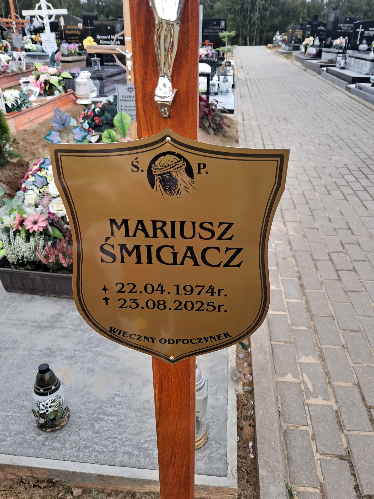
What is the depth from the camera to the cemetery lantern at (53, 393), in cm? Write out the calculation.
Edges: (45, 363), (53, 431)
True span across the line of sight ≈ 22.5 cm
Span in the image = √((53 - 45)² + (431 - 363)²) = 68 px
Focal length ≈ 390 px
Depth = focal length · true span / span in the image = 390 · 22.5 / 68 = 129.0 cm
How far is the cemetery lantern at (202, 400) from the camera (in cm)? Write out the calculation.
Edges: (197, 363), (196, 449)
True span across the line of sight ≈ 26.7 cm
Span in the image = √((197 - 196)² + (449 - 363)²) = 86 px
Depth = focal length · true span / span in the image = 390 · 26.7 / 86 = 121.1 cm
